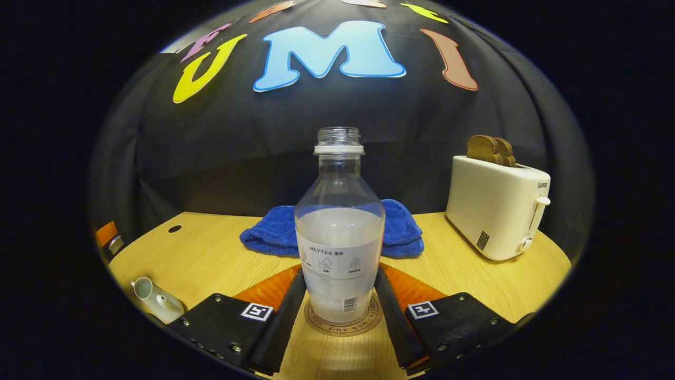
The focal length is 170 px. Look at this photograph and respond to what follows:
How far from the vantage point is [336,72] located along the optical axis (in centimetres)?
26.5

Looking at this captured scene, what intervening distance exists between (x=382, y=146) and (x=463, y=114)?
0.832 feet

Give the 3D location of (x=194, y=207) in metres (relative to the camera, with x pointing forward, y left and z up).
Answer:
(0.434, 0.517, -0.053)

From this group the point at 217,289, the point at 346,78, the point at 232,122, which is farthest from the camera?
the point at 232,122

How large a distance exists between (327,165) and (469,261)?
10.45 inches

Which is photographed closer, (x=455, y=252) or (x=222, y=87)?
(x=455, y=252)

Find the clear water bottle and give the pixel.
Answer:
(339, 238)

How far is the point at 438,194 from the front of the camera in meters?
0.36

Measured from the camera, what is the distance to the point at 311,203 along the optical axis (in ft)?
0.32

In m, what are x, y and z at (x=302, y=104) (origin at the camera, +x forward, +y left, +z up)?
(0.296, 0.075, 0.210)

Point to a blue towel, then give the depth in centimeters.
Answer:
[403,232], 24.4 centimeters

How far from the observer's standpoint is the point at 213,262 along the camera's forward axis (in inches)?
8.67

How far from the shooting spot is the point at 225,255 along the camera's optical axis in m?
0.24

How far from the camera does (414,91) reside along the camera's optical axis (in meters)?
0.28

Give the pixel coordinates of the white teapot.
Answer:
(156, 300)

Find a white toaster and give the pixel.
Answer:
(495,214)

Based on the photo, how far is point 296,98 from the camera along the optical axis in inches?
11.44

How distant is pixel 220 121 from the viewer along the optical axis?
0.31 m

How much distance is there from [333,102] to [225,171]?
0.33 metres

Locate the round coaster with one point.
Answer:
[369,323]

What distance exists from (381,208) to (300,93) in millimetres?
329
